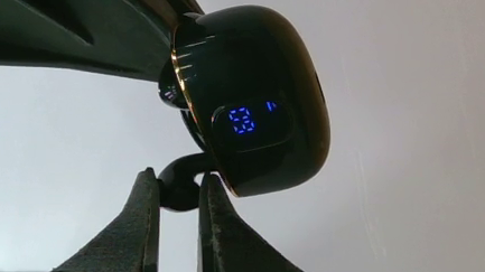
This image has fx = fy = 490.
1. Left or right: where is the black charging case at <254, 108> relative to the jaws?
Right for the black charging case at <254, 108>.
